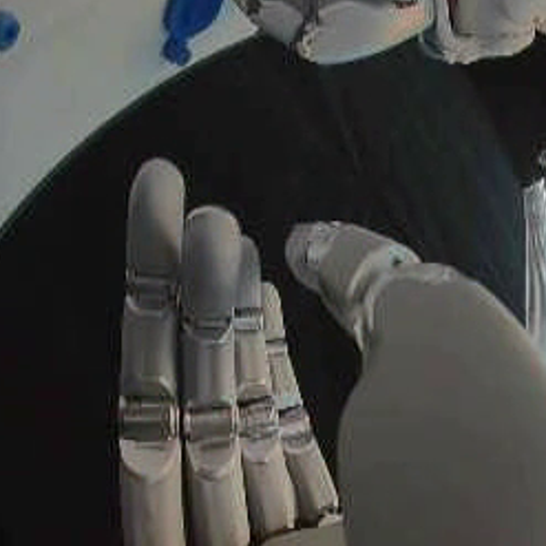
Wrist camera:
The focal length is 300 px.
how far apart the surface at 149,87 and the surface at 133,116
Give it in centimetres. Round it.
Roughly 3 cm.
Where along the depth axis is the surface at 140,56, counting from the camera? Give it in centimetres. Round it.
Approximately 23 cm.
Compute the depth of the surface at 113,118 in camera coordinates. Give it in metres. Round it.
0.26 m.
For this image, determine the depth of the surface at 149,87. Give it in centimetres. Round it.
The surface at 149,87 sits about 28 cm away.
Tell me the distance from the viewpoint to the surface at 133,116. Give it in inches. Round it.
11 in.
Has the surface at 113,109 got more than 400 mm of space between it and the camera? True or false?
false
